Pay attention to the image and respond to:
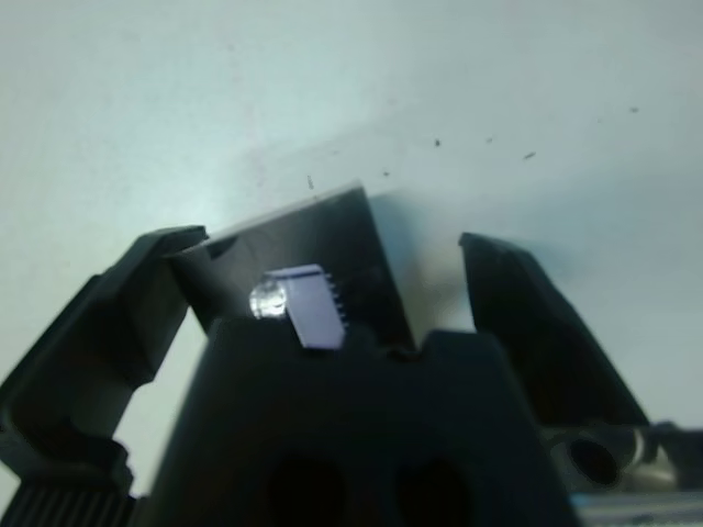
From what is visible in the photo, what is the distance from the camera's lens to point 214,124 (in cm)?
11.5

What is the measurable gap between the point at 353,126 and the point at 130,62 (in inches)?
3.30

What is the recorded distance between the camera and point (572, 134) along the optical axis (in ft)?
0.345

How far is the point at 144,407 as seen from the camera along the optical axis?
5.85 inches

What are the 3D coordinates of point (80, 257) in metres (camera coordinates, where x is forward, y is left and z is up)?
(0.129, 0.102, 0.003)

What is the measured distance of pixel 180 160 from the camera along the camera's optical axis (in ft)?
0.387

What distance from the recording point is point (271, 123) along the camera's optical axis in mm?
113

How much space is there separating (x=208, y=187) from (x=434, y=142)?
0.081 meters

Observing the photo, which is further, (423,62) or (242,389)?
(423,62)

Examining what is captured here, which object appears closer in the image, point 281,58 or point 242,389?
point 242,389

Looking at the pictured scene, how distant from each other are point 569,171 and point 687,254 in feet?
0.167

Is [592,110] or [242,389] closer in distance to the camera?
[242,389]

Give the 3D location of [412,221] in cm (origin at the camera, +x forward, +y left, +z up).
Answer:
(11.4, -2.7, 1.6)

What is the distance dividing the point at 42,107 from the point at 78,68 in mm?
21

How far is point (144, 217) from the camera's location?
123 mm

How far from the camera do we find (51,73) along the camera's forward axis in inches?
4.64

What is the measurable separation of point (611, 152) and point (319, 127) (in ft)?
0.319

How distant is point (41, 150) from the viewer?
123 millimetres

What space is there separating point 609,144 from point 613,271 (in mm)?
43

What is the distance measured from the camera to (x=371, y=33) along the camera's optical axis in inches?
4.24

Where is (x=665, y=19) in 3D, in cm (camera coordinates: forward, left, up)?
(9.7, -10.7, 8.0)
